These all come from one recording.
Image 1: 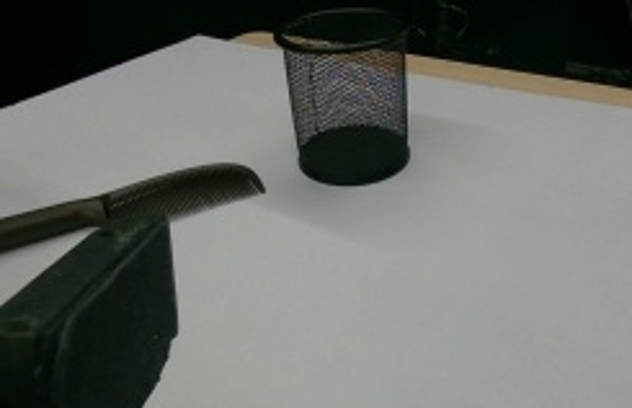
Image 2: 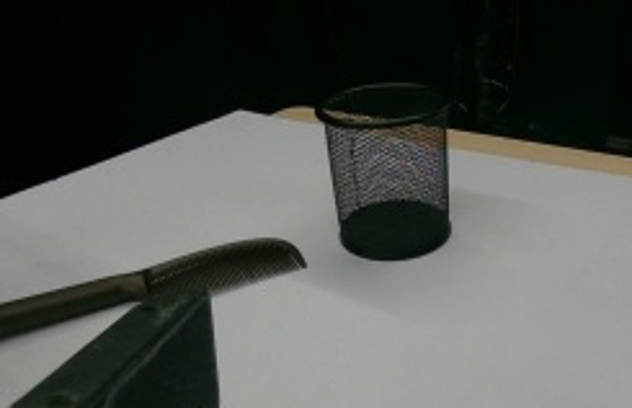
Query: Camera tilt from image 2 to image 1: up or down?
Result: Down.
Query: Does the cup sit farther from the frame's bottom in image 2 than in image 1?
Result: No.
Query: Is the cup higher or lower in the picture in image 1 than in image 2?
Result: Higher.
